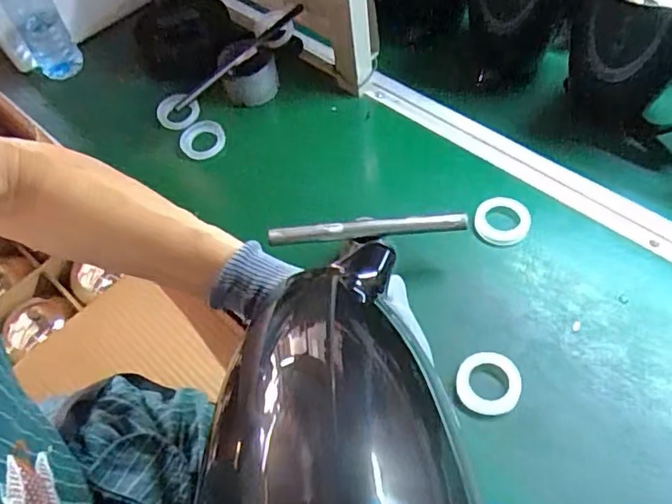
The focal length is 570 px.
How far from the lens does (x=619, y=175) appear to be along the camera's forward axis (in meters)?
0.679

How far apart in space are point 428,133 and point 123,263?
0.453 metres

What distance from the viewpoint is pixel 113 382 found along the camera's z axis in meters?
0.491

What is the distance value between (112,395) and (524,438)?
35.9 cm

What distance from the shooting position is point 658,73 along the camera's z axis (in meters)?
0.623

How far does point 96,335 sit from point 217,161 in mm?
269

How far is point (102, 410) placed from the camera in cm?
45.1

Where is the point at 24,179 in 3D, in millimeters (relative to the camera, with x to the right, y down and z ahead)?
(-211, -49, 383)

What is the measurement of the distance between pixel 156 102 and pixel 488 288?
0.531m

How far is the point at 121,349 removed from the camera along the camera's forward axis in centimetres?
68.3

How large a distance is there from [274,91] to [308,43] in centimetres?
12.0

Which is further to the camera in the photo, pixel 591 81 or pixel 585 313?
pixel 591 81

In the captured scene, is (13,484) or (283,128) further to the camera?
(283,128)

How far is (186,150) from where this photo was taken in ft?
2.495

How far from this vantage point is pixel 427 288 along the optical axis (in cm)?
60.4

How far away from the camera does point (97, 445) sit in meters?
0.414

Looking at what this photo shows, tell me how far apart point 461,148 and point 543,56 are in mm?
166

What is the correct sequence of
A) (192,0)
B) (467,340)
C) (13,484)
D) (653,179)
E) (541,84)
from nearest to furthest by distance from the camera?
(13,484)
(467,340)
(653,179)
(541,84)
(192,0)

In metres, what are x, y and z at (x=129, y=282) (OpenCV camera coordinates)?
(-0.256, 0.038, 0.701)

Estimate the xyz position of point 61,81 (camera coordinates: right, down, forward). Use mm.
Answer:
(-433, -269, 892)

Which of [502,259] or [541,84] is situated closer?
[502,259]

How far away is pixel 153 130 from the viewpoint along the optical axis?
791 mm

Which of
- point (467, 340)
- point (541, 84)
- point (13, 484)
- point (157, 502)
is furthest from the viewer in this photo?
point (541, 84)
